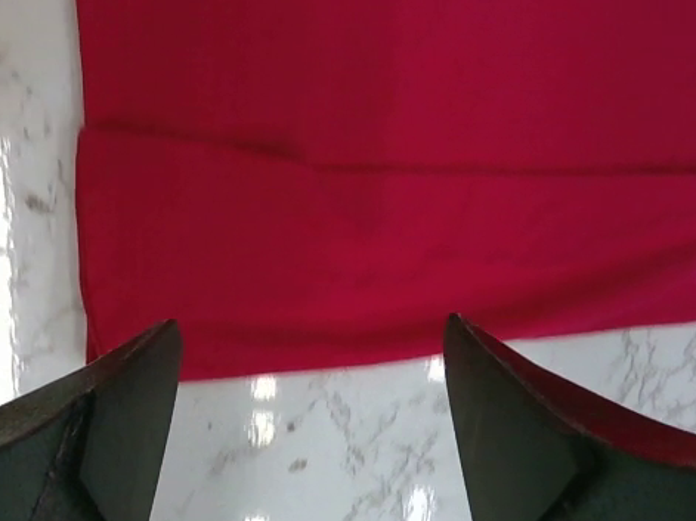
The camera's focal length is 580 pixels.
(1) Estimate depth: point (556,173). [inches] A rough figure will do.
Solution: Roughly 13 in.
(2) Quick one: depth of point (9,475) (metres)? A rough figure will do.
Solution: The camera is 0.06 m from point (9,475).
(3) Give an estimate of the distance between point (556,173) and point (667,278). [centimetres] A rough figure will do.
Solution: I get 12 cm.
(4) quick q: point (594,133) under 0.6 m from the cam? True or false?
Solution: True.
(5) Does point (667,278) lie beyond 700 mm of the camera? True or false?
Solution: False.
